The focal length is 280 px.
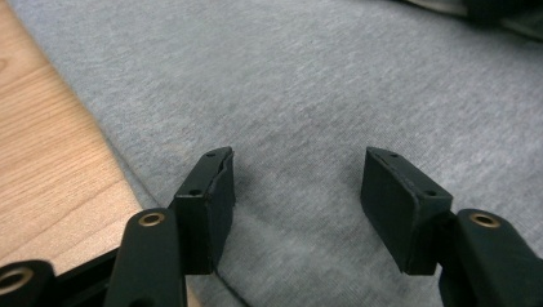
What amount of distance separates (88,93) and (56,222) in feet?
0.174

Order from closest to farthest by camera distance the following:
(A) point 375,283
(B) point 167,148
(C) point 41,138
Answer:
1. (A) point 375,283
2. (B) point 167,148
3. (C) point 41,138

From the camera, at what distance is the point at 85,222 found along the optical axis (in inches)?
4.19

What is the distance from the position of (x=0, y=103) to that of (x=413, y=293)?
0.613 ft

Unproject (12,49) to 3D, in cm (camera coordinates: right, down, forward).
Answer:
(-13.5, -5.4, 14.5)

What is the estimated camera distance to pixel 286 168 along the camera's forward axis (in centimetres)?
9.8

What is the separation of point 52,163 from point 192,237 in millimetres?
91

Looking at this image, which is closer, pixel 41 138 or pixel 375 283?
pixel 375 283

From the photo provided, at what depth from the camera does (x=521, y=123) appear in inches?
3.93

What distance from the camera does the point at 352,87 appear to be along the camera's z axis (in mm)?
114

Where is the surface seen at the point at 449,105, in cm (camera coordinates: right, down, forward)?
(6.8, -1.8, 10.6)

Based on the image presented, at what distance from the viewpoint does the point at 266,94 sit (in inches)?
4.47

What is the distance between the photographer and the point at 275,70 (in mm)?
121

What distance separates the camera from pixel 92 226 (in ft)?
0.347

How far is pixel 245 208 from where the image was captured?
0.305ft

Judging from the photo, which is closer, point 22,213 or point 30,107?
point 22,213

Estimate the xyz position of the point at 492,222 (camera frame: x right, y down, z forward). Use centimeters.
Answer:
(4.8, 1.5, 6.0)

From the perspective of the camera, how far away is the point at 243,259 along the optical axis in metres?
0.084

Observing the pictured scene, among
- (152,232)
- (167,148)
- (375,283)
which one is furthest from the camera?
(167,148)

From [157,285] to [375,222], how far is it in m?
0.062

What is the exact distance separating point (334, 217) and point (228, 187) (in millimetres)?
35

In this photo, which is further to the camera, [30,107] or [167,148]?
[30,107]

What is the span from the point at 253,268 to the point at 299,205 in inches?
0.96
